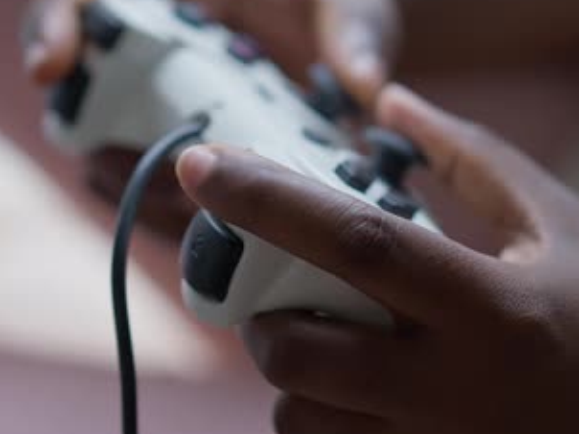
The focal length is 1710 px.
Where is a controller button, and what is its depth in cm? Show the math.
Pixel: (209, 256)
Endpoints: (206, 212), (213, 300)
Size in the image = √((213 − 206)² + (300 − 212)²) = 88 px
Physical size ≈ 2.3 cm
Distance from the camera = focal length × physical size / size in the image = 1710 × 2.3 / 88 = 44.7 cm
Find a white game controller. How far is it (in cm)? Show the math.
Pixel: (244, 112)
Endpoints: (87, 8), (390, 319)
Size in the image = √((390 − 87)² + (319 − 8)²) = 434 px
Physical size ≈ 12.8 cm
Distance from the camera = focal length × physical size / size in the image = 1710 × 12.8 / 434 = 50.4 cm
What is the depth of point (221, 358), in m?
0.601
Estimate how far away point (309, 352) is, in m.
0.441
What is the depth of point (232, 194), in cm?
42.0
